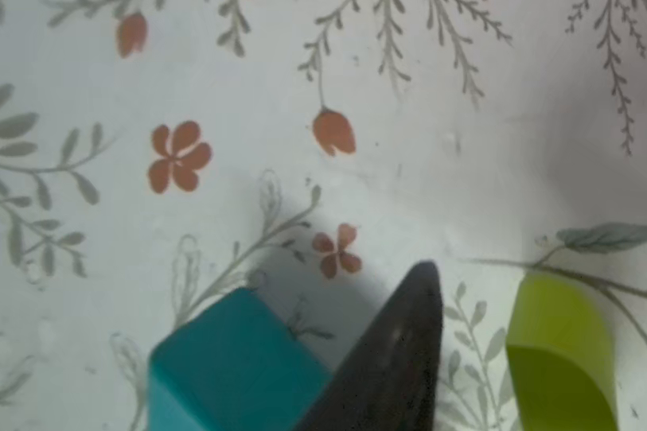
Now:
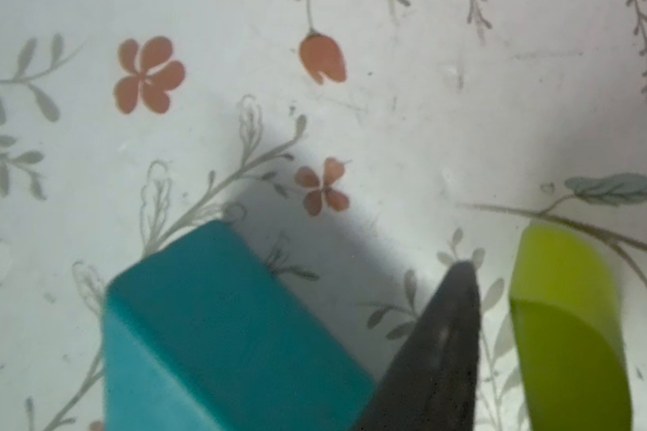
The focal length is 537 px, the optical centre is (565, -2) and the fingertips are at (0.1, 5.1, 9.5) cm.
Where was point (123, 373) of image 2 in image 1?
out of view
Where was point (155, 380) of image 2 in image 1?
out of view
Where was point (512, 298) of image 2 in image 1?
[509, 345]
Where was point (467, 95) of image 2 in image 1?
[465, 159]
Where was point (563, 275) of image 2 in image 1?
[558, 321]
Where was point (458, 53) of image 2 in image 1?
[455, 121]
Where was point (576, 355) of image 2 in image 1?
[571, 399]
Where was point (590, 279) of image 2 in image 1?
[583, 324]
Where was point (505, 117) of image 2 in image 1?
[500, 177]
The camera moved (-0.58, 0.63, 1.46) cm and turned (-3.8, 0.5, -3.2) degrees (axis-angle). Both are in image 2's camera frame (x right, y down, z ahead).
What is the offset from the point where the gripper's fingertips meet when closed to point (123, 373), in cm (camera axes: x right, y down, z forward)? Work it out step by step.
Same point in image 1: out of view, so can't triangulate
Estimated depth: about 9.0 cm
Right of the camera: about -7.4 cm
Down from the camera: about 5.9 cm
From the fingertips = (right, down, depth) - fingertips = (-7.4, 5.9, 9.0) - (0.1, 5.1, 9.5) = (-7.5, 0.8, -0.5) cm
Is that point where the fingertips would close? no
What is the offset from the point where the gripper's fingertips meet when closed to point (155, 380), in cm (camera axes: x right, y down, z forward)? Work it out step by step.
Same point in image 1: out of view, so can't triangulate
Estimated depth: about 9.0 cm
Right of the camera: about -6.9 cm
Down from the camera: about 6.0 cm
From the fingertips = (right, down, depth) - fingertips = (-6.9, 6.0, 9.0) - (0.1, 5.1, 9.5) = (-7.0, 0.9, -0.5) cm
Is that point where the fingertips would close? no
